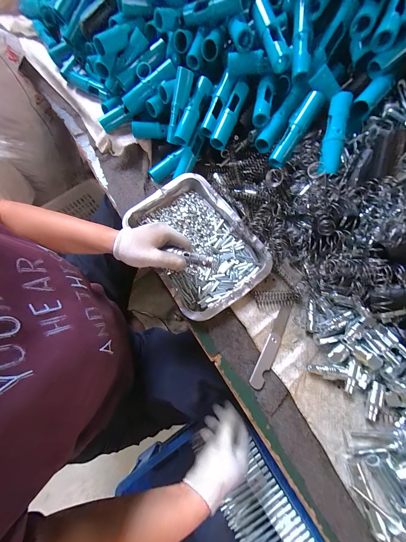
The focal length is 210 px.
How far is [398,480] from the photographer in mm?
267

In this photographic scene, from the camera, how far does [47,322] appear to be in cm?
23.9

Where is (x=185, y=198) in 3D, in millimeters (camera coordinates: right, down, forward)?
(-37, -150, 426)

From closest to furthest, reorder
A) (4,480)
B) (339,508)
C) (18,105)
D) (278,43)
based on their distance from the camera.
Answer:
(4,480)
(339,508)
(278,43)
(18,105)

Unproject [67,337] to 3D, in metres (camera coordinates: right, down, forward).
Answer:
(-0.160, 0.078, 0.244)

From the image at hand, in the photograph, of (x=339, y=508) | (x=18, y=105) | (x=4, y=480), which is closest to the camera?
(x=4, y=480)

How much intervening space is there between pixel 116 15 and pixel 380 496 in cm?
90.7

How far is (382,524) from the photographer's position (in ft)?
0.83

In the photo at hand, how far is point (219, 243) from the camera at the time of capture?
395mm

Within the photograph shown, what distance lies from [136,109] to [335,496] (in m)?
0.73

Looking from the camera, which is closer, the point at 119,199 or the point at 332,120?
the point at 332,120

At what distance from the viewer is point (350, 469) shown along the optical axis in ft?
0.91

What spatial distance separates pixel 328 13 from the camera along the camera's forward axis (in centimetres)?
32.7

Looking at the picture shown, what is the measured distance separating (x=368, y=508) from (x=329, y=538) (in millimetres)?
62

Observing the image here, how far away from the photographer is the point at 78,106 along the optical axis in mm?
527

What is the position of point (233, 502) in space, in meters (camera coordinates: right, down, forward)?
(0.065, 0.498, 0.445)

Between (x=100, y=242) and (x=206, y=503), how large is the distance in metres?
0.40

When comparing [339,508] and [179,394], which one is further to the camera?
[179,394]

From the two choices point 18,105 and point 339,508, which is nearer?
point 339,508

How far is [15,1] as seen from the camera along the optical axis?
612 mm

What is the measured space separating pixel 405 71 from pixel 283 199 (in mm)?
258

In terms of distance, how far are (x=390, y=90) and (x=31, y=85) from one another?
2.843ft

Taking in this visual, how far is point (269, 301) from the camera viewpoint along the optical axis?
0.36 m
